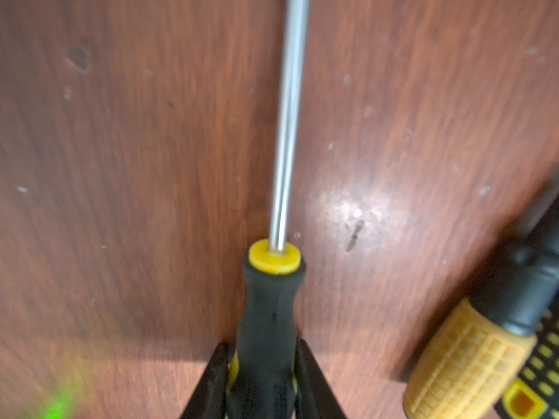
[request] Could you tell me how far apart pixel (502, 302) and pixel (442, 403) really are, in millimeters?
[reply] 42 mm
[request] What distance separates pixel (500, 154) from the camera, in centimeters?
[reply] 6.9 cm
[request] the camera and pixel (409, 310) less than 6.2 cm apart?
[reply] nope
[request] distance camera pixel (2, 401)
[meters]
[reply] 0.091 m
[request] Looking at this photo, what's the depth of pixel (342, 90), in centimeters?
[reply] 5.7 cm
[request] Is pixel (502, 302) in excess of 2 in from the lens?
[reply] yep
